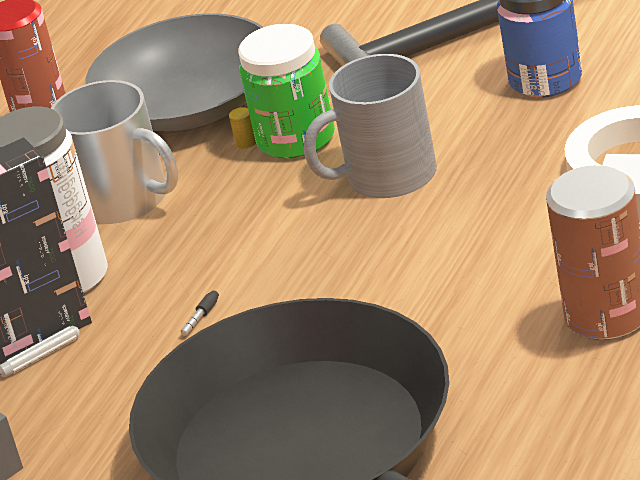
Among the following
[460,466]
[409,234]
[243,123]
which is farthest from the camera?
[243,123]

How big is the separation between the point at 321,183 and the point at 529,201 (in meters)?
0.19

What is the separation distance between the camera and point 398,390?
6.094ft

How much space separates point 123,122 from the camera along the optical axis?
2.07 metres

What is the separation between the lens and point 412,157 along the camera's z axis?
6.751ft

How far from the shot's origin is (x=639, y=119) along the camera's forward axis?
6.764ft

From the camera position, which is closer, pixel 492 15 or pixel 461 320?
pixel 461 320

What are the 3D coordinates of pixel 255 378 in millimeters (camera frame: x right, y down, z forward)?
(-50, 107, 1900)

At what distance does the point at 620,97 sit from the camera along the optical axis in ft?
7.00

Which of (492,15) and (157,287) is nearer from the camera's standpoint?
(157,287)

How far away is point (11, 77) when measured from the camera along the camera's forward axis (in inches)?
86.16

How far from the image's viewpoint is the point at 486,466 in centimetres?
177.6

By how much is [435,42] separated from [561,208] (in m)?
0.47

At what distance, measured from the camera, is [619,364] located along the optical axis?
1.84 metres

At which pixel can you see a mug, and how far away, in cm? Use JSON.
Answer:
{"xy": [117, 149], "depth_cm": 207.6}

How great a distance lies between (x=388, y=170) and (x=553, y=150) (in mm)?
145

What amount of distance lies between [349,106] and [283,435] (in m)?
0.32

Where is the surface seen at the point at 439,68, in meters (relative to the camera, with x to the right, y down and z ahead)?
(0.108, -0.156, 2.226)
